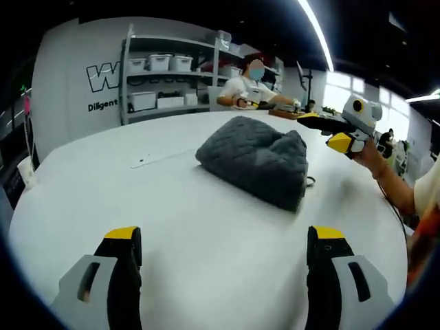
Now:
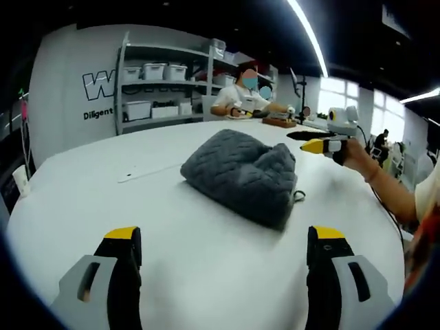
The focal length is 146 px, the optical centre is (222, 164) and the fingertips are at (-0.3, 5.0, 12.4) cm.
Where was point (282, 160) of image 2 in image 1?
[296, 145]
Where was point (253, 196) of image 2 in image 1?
[270, 177]
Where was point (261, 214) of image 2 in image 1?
[277, 196]
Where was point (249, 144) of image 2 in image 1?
[263, 130]
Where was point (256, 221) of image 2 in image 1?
[272, 203]
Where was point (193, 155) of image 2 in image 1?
[209, 140]
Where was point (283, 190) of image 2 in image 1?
[298, 172]
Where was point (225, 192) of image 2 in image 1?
[243, 174]
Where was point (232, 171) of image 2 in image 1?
[248, 155]
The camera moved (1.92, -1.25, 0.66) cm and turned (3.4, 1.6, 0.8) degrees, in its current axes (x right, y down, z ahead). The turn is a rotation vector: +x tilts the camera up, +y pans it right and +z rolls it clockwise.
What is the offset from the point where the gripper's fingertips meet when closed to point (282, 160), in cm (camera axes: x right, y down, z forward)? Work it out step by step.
Same point in image 1: (296, 145)
Lens distortion: small
With the camera's turn undone = (296, 145) rotated by (-3.4, -1.6, -0.8) degrees = (290, 153)
Parallax in x = 290 − 282 = 8 px, too small to triangulate
Depth by eye ≈ 21.0 cm
Right of the camera ≈ 9.2 cm
Down from the camera ≈ -0.7 cm
Offset = (right, down, depth) − fingertips = (9.2, -0.7, 21.0) − (-0.3, 5.0, 12.4) = (9.5, -5.7, 8.6) cm
Is that point where the fingertips would close? no
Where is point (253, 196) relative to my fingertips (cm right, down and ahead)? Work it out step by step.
Same point in image 1: (270, 177)
Lens distortion: too large to triangulate
Depth by eye ≈ 19.0 cm
Right of the camera = (x − centre x) × depth ÷ focal length = (253 − 222) × 19.0 ÷ 146 = 4.0 cm
Down from the camera = (y − centre y) × depth ÷ focal length = (196 − 164) × 19.0 ÷ 146 = 4.2 cm
Offset = (right, down, depth) − fingertips = (4.0, 4.2, 19.0) − (-0.3, 5.0, 12.4) = (4.3, -0.8, 6.6) cm
Is that point where the fingertips would close? no
